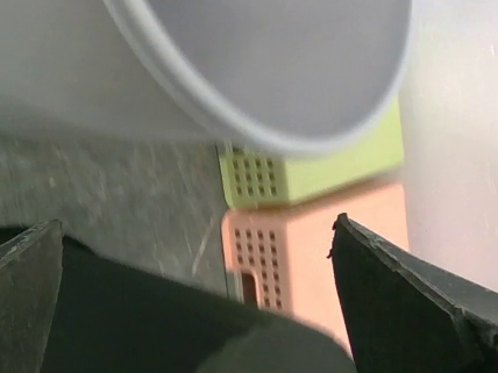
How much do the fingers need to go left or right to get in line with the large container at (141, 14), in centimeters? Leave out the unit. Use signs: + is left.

1.8

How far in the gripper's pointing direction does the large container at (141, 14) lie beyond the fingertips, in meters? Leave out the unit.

0.062

